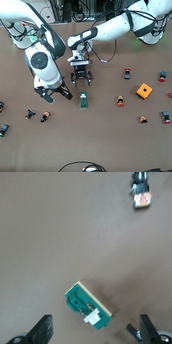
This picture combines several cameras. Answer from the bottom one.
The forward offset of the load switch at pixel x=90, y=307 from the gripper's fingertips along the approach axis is 0.168 m.
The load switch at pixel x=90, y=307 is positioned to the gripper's left.
